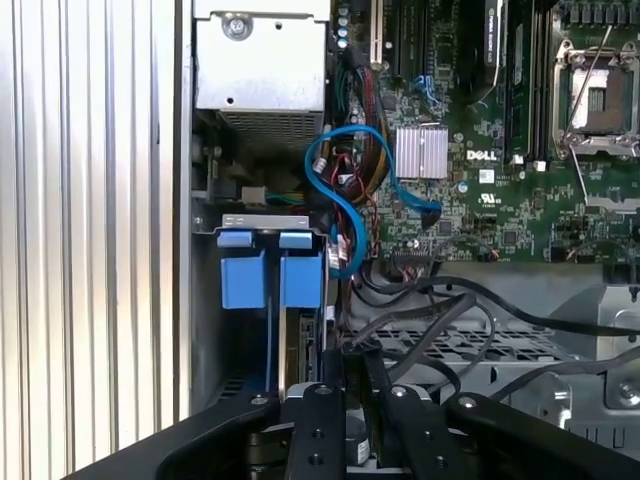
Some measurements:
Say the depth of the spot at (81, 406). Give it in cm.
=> Roughly 35.6 cm
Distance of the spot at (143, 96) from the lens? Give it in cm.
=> Roughly 35.2 cm
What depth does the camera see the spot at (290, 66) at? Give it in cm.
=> Roughly 19.1 cm
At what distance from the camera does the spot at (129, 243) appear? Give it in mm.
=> Roughly 355 mm
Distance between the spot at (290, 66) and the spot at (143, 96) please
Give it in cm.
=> Roughly 22.1 cm
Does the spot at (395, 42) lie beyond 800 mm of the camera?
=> No
